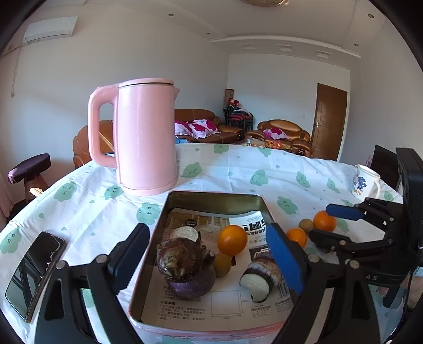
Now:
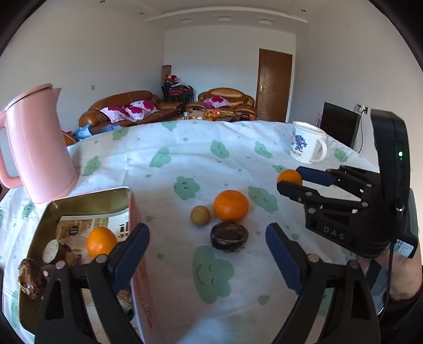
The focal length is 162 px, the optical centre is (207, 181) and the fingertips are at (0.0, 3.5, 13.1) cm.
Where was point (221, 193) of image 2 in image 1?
[321, 212]
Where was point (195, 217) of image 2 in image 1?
[305, 226]
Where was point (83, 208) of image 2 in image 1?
[203, 205]
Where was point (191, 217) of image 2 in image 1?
[300, 227]
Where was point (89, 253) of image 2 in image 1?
[218, 245]
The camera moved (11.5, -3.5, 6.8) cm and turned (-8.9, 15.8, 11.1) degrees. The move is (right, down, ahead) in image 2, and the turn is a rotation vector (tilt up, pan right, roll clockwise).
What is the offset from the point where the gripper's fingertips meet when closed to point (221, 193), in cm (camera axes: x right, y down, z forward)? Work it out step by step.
Same point in image 1: (321, 212)
Lens distortion: too large to triangulate
Depth: about 21.4 cm
Right of the camera: about 2.0 cm
Down from the camera: about 1.7 cm
Offset = (right, down, depth) - fingertips = (2.0, 1.7, 21.4) - (0.0, 3.5, 13.1) = (2.0, -1.8, 8.3) cm
If I closed now, would that point be between the fingertips? no
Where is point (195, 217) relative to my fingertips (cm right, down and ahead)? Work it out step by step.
Same point in image 1: (305, 226)
Lens distortion: too large to triangulate
Depth: about 19.8 cm
Right of the camera = (x - centre x) * depth / focal length = (195 - 207) * 19.8 / 162 = -1.5 cm
Down from the camera = (y - centre y) * depth / focal length = (217 - 181) * 19.8 / 162 = 4.4 cm
Offset = (right, down, depth) - fingertips = (-1.5, 4.4, 19.8) - (0.0, 3.5, 13.1) = (-1.5, 0.9, 6.7) cm
If I closed now, would that point be between the fingertips? no
